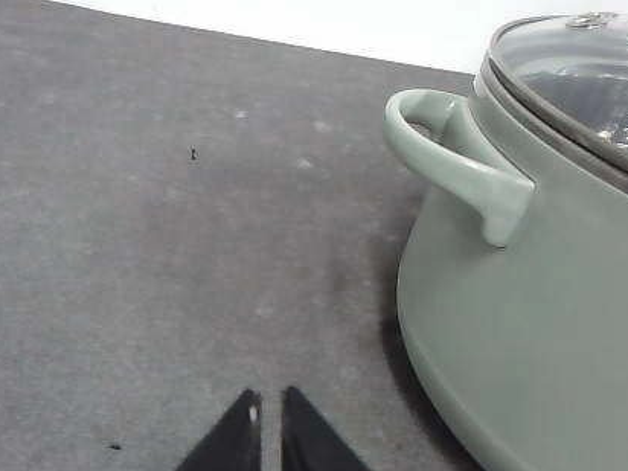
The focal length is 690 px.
The range from the camera to the steamer at 596,336 is 8.2 in.
Between the surface at 366,32 and the steamer at 596,336, the distance is 22.4 in.
The estimated depth of the surface at 330,3 from the camera is 27.7 in.
The depth at the surface at 366,32 is 28.5 in.
